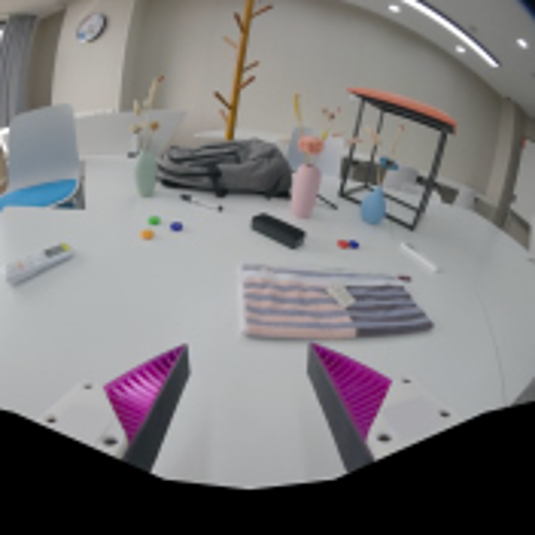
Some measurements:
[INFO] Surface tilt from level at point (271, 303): 7°
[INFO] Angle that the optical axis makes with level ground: 33°
